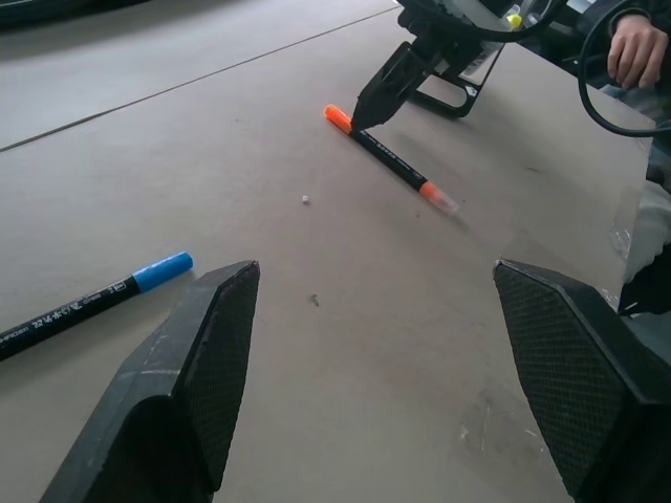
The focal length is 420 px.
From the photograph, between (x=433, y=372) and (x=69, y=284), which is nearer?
(x=69, y=284)

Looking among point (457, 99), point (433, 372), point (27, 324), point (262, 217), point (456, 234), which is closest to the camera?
point (27, 324)

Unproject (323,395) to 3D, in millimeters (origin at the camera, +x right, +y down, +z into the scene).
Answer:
(-6, 71, 205)

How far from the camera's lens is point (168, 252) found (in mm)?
229

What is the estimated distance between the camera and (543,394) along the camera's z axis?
78mm

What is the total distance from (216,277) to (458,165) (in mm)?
327

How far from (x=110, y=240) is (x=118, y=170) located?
5.7cm

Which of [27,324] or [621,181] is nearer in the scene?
[27,324]

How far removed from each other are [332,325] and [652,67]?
826 millimetres

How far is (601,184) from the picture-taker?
0.42m

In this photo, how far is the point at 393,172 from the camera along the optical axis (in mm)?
340

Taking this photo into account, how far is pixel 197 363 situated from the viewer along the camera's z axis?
0.205 feet

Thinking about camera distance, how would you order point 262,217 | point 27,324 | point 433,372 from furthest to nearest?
point 262,217 > point 433,372 > point 27,324

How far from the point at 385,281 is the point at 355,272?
0.77 inches

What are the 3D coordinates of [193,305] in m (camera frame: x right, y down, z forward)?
(-0.025, 0.009, 0.073)

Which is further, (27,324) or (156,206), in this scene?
(156,206)

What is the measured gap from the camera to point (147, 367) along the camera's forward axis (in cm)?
6.2

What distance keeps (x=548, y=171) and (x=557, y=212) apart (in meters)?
0.06

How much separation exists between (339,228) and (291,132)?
105 millimetres

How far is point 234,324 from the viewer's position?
80 millimetres

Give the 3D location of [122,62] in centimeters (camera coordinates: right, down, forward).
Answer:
(-17.1, -15.4, 32.9)

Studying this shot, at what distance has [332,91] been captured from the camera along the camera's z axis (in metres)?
0.39

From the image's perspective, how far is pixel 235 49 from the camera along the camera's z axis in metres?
0.40
